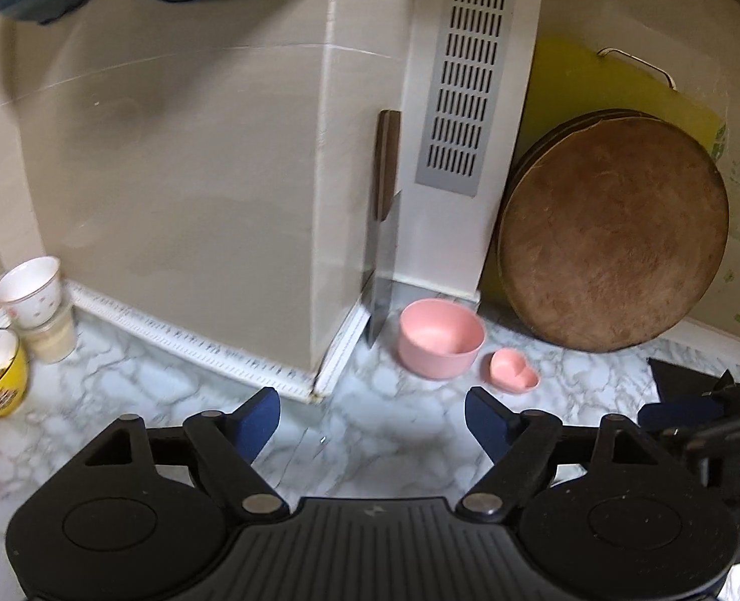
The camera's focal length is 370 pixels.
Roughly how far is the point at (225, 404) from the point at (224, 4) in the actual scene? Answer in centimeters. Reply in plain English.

Straight-line distance, the point at (225, 404) to the point at (224, 4): 38.9 cm.

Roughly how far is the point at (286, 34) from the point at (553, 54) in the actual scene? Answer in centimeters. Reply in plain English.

Straight-line distance, the point at (286, 34) to the point at (553, 54): 40.4 cm.

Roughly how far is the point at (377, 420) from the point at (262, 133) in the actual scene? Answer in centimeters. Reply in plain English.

Straight-line distance, the point at (377, 420) to the point at (262, 133): 31.4 cm.

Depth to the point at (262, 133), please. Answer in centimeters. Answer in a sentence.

In camera coordinates, the point at (262, 133) has a depth of 23.2 cm.

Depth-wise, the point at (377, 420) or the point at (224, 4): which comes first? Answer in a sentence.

Of the point at (377, 420) and the point at (224, 4), the shallower in depth is the point at (224, 4).

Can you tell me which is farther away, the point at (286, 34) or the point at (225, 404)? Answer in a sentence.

Of the two, the point at (286, 34) and the point at (225, 404), the farther is the point at (225, 404).

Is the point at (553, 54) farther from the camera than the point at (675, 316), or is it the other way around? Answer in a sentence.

Comparing the point at (675, 316) and the point at (553, 54), the more distant object is the point at (675, 316).

